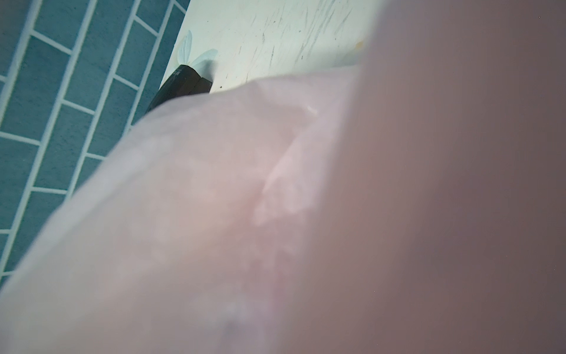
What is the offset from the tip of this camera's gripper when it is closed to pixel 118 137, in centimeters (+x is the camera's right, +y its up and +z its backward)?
(-28.1, 12.5, -23.7)

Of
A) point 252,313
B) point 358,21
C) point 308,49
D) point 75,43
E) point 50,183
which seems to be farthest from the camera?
point 50,183

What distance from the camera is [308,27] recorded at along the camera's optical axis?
0.179 meters

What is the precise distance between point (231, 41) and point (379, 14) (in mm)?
166

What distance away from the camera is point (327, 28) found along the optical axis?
0.168 meters

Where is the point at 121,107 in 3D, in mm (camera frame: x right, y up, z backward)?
(-269, 117, -323)

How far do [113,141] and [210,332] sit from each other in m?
0.349

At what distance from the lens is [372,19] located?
0.148 metres

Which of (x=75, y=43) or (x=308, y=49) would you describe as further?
(x=75, y=43)

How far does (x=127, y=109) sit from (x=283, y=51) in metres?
0.296

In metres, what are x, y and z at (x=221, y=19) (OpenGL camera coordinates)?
(-0.085, 0.199, -0.256)

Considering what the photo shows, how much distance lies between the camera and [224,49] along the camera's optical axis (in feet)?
0.793

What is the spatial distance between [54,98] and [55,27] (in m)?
0.081

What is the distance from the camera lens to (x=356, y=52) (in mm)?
151

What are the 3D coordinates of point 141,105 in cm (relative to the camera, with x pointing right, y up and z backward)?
(-25.0, 12.7, -34.1)

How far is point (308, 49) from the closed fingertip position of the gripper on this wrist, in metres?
0.181

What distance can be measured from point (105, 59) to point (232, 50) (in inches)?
8.29

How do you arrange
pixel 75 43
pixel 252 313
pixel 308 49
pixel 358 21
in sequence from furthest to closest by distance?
pixel 75 43, pixel 308 49, pixel 358 21, pixel 252 313

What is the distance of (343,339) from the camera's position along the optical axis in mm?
81

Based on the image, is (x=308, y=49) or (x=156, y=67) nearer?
(x=308, y=49)

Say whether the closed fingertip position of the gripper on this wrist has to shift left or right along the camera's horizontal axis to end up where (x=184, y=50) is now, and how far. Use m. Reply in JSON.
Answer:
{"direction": "left", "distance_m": 0.149}

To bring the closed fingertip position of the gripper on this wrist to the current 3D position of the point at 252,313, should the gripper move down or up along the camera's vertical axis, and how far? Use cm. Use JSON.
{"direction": "down", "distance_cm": 2.9}

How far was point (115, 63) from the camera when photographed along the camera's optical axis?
299mm

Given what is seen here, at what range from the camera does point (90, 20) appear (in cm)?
26.7

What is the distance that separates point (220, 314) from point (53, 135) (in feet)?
1.151

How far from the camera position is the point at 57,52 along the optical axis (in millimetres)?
256
